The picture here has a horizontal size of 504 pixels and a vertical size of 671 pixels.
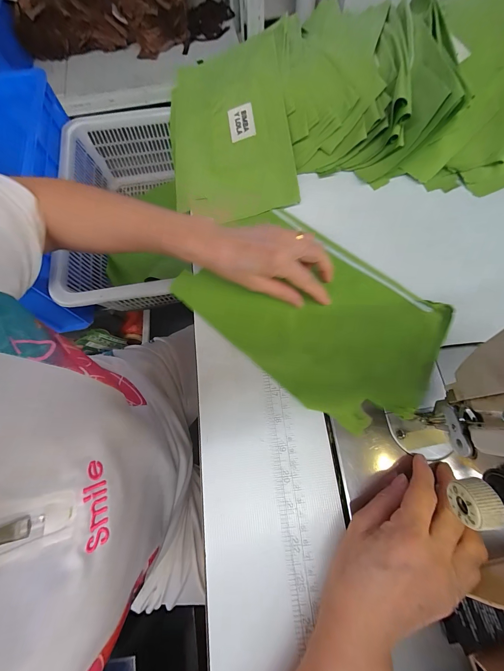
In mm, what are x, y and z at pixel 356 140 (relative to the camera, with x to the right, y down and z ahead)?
(131, -246, 333)

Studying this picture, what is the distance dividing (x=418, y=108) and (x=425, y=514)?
16.63 inches

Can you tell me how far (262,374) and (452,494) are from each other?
16.9cm

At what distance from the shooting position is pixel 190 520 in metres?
0.387

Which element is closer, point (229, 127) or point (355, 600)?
point (355, 600)

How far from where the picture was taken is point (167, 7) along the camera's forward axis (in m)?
1.336

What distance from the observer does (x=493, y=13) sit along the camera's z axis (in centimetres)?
31.3

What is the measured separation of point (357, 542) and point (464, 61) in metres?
0.542

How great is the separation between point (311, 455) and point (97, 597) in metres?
0.179

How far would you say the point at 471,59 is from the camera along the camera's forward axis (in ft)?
1.060

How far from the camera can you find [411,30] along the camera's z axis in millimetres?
334

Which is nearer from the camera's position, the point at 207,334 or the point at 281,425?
the point at 281,425

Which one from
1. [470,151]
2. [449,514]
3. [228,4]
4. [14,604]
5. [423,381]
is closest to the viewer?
[14,604]

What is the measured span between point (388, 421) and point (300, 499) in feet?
0.351

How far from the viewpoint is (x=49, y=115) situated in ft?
1.842

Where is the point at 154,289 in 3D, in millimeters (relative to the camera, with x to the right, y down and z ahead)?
(-162, -76, 438)

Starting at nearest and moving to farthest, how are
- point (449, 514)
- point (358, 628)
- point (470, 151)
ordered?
1. point (358, 628)
2. point (449, 514)
3. point (470, 151)

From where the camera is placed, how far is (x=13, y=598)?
0.461 ft

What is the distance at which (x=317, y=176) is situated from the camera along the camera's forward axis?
13.88 inches

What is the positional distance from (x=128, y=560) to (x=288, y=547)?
130 millimetres

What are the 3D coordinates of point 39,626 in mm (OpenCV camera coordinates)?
(-114, 156, 141)

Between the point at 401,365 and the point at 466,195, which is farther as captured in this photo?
the point at 466,195

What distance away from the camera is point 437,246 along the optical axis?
13.77 inches
